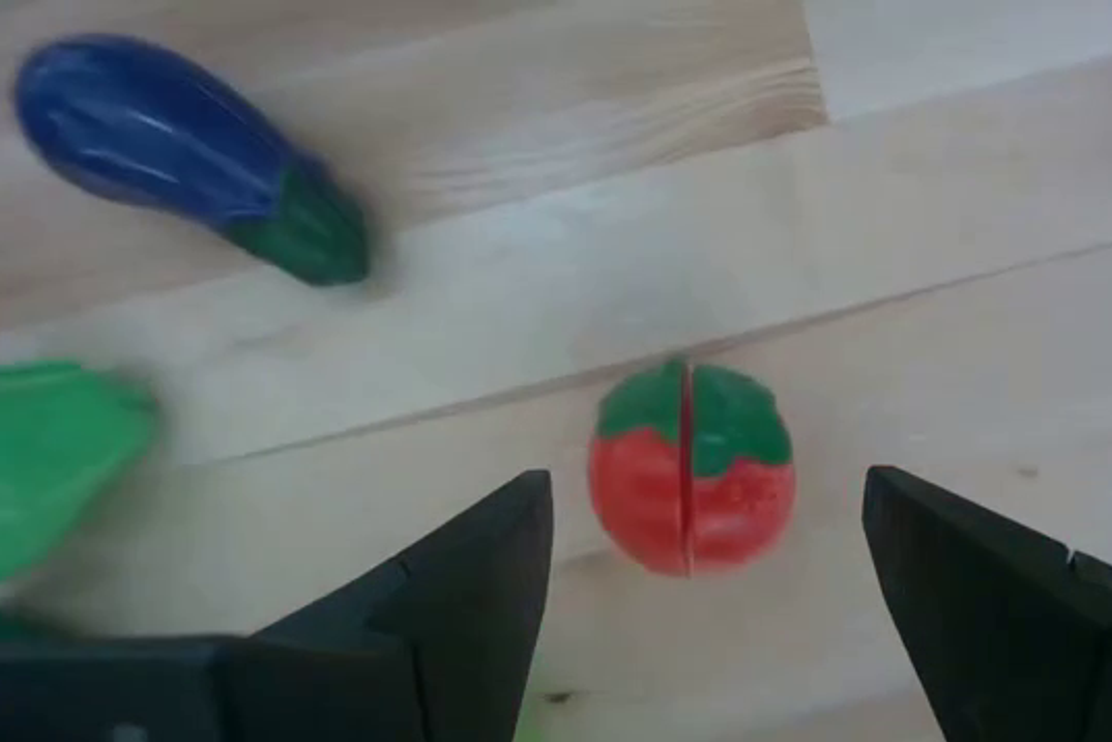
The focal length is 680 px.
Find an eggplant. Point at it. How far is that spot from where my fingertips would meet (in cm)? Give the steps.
Where the fingertips would meet: pixel (711, 492), depth ≈ 10.9 cm
Eggplant: pixel (135, 123), depth ≈ 13.4 cm
Ahead = object depth - fingertip depth = 13.4 - 10.9 = 2.5 cm
Right of the fingertips ≈ -11.3 cm
Down from the fingertips ≈ -7.0 cm
Straight-line distance = √(ahead² + right² + down²) = √(2.5² + (-11.3)² + (-7.0)²) = 13.5 cm
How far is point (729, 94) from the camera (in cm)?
16.2
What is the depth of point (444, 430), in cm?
16.6
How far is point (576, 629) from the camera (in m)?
0.167
